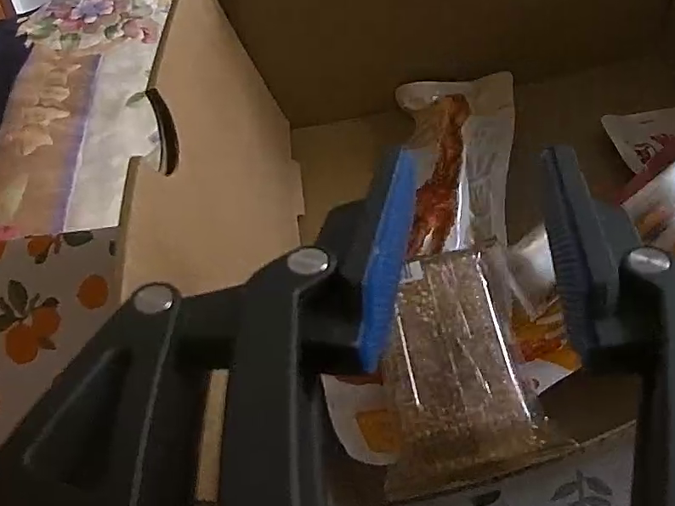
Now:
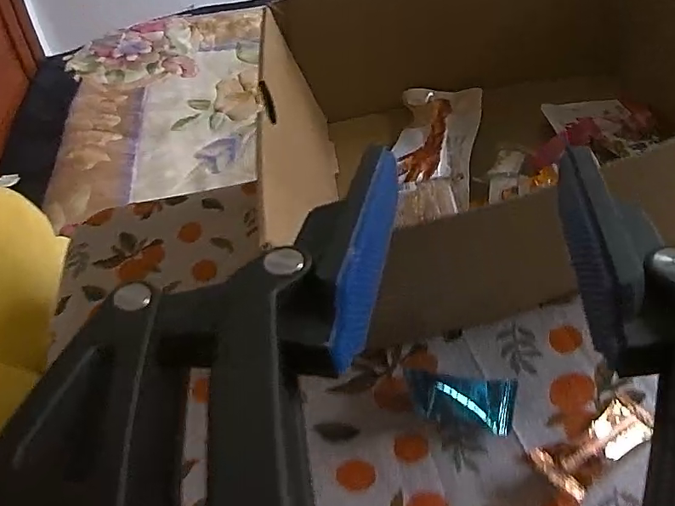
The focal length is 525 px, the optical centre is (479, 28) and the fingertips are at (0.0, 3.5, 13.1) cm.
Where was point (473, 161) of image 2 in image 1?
[511, 202]
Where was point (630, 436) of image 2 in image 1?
out of view
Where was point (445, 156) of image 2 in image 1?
[465, 197]
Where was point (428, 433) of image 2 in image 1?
out of view
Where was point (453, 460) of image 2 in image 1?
out of view
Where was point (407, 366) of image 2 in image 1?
out of view
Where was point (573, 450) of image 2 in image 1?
out of view
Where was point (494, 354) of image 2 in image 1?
out of view
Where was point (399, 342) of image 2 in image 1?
[402, 503]
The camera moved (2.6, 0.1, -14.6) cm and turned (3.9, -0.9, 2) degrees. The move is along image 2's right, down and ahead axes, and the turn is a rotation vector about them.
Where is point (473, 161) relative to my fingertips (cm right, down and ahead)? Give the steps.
Same point in image 1: (511, 202)
Lens distortion: small
With the camera's turn undone = (511, 202) rotated by (-3.9, 0.9, -2) degrees = (527, 241)
Shift in y = 241 - 161 = 80 px
Pixels from centre = 241 - 28 = 213 px
Depth = (focal length × move down - pixels from centre × move ahead) / shift = (525 × 0.1 - 213 × (-14.6)) / 80 = (52.5 - (-3109.8)) / 80 = 3162.3 / 80 = 39.5 cm
Right of the camera ≈ -0.4 cm
Down from the camera ≈ 10.2 cm
From the fingertips = (right, down, depth) - fingertips = (-0.4, 10.2, 39.5) - (0.0, 3.5, 13.1) = (-0.4, 6.7, 26.4) cm
If I closed now, would that point be between the fingertips? no
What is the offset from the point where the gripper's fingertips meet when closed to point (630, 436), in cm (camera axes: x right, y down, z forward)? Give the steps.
Same point in image 1: out of view, so can't triangulate
Estimated depth ≈ 20.2 cm
Right of the camera ≈ 7.9 cm
Down from the camera ≈ 21.2 cm
From the fingertips = (right, down, depth) - fingertips = (7.9, 21.2, 20.2) - (0.0, 3.5, 13.1) = (7.9, 17.7, 7.1) cm
If I closed now, would that point be between the fingertips? no
